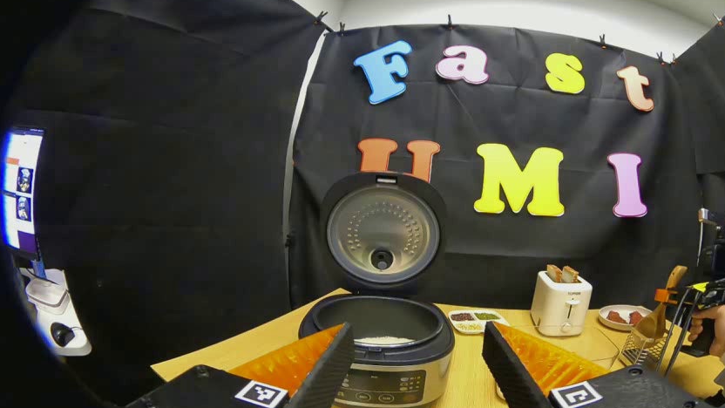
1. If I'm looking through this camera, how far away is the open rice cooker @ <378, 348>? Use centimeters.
~30 centimeters
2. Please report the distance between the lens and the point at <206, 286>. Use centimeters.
~89 centimeters
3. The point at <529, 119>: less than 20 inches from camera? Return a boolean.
False
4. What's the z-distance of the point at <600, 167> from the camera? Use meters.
~0.78 meters
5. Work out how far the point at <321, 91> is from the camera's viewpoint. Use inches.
~46 inches
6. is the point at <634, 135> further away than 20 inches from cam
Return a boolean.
True
